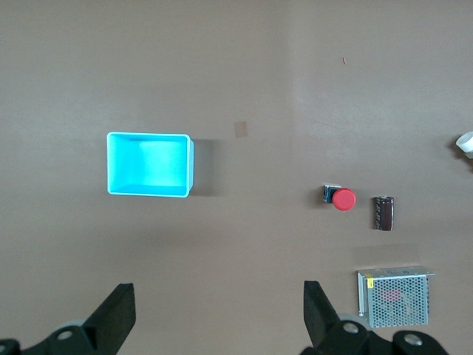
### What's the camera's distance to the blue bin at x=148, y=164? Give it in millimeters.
556 millimeters

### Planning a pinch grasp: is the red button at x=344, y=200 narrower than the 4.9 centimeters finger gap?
Yes

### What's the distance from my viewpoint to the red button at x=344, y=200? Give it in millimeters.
478 millimeters

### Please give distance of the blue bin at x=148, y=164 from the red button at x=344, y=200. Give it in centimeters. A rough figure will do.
36 centimeters

